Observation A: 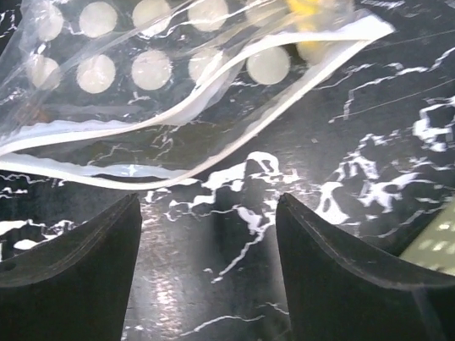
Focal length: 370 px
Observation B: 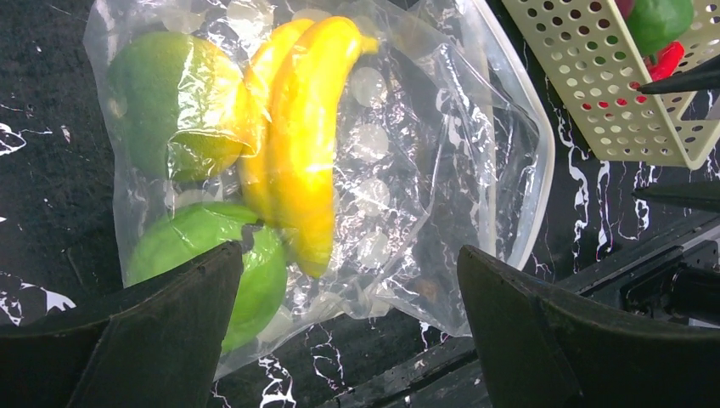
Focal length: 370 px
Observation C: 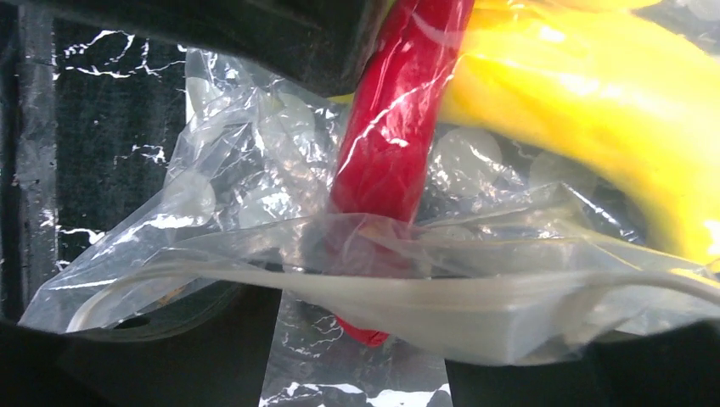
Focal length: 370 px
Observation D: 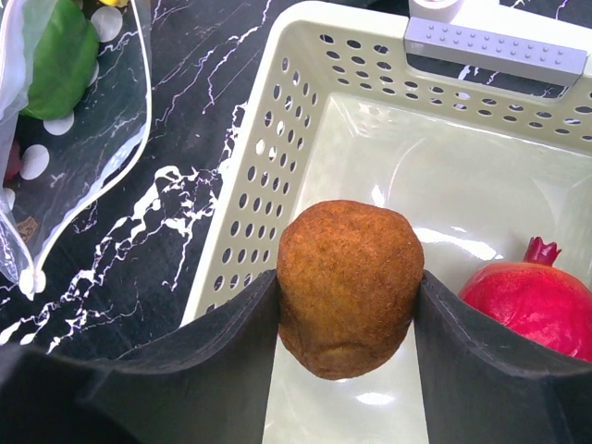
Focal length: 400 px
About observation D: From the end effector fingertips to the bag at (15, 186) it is 0.32 metres.
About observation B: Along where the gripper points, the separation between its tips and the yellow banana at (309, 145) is 0.06 metres.
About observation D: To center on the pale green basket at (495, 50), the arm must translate right.
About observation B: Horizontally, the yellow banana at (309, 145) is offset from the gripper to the left.
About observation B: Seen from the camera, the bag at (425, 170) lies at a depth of 0.30 metres.
